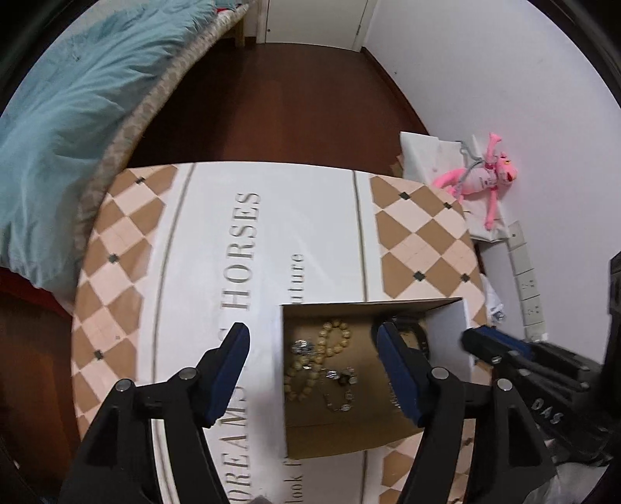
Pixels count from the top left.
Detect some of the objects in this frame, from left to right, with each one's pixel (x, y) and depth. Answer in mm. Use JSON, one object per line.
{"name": "open cardboard box", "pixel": [313, 430], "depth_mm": 187}
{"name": "pink panther plush toy", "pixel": [495, 171], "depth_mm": 563}

